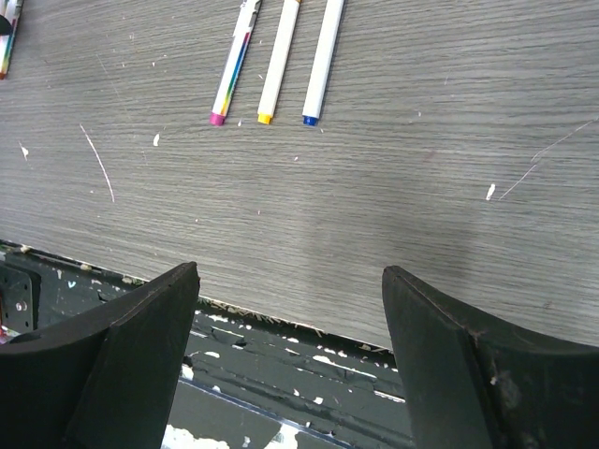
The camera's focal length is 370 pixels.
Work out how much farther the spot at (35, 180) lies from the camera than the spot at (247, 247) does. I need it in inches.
About 4.5 inches

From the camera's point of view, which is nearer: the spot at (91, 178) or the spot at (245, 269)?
The spot at (245, 269)

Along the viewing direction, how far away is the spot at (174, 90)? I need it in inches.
About 10.7 inches

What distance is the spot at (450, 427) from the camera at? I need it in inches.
About 3.4 inches

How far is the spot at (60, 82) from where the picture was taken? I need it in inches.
About 13.2 inches

